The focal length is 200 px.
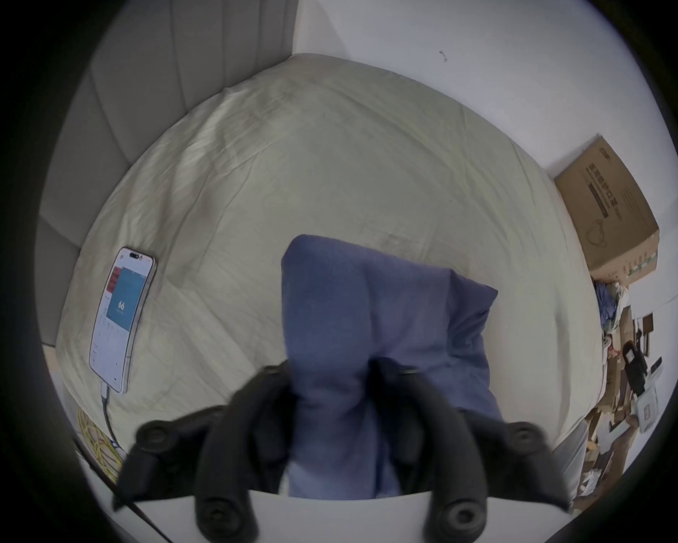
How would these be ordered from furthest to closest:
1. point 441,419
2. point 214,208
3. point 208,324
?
point 214,208 → point 208,324 → point 441,419

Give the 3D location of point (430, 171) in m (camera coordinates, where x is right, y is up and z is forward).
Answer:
(0.152, 0.166, 0.290)

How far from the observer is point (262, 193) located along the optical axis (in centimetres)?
21.6

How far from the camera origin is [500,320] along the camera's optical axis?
219 millimetres

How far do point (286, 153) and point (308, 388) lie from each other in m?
0.276

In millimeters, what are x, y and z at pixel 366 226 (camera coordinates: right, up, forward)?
(30, 50, 224)

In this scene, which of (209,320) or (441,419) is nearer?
(441,419)

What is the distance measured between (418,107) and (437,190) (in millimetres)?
346

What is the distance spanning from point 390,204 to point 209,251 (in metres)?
0.216

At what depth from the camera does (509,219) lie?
11.98 inches

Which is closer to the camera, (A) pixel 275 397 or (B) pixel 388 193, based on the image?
(A) pixel 275 397

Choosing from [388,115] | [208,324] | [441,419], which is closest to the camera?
[441,419]

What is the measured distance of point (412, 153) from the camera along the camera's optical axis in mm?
298

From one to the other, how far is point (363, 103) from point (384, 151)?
18.7cm

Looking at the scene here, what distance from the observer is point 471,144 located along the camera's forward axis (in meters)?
0.390

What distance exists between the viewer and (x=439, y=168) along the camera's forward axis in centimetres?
30.0

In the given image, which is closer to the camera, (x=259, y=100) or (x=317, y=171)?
(x=317, y=171)

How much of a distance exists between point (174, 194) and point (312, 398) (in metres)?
0.276

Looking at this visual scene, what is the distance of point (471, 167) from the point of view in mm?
336

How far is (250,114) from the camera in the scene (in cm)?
27.2

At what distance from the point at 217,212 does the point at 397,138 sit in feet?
1.038

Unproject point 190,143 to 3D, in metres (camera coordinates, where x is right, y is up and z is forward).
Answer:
(-0.237, 0.203, 0.227)

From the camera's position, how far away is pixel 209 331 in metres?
0.156
